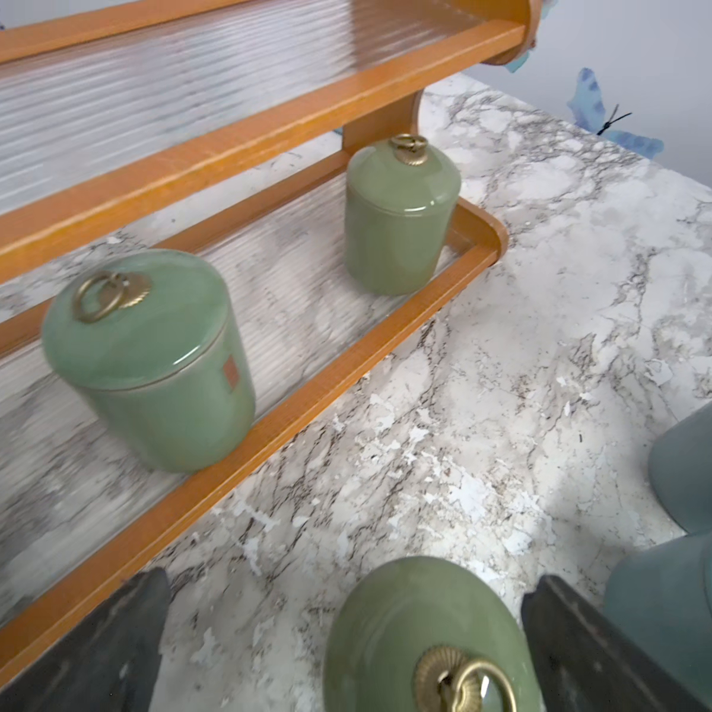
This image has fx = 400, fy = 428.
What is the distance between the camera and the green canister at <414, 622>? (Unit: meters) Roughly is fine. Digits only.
0.14

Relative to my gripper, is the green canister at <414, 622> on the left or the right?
right

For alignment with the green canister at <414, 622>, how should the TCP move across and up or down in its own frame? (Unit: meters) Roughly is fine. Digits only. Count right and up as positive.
0.02, -0.05

